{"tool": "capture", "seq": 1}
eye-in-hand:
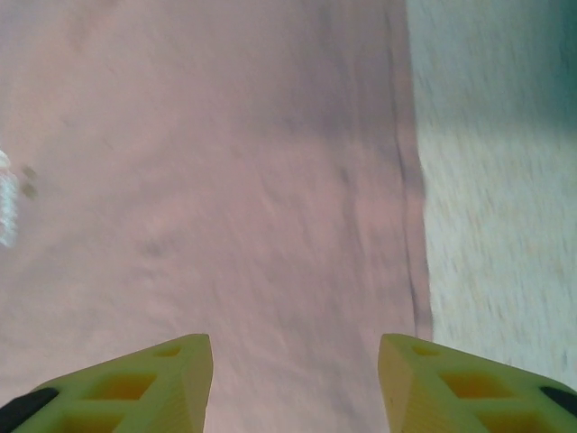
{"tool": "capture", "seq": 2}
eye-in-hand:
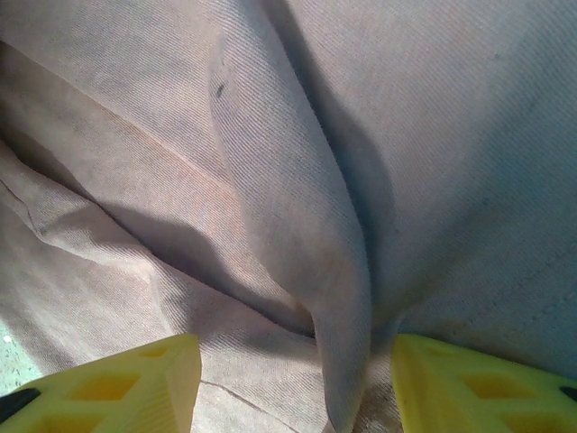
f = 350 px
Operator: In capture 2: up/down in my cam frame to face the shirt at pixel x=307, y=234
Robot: Up
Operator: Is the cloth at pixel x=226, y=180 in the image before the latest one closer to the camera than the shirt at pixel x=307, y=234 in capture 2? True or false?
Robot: False
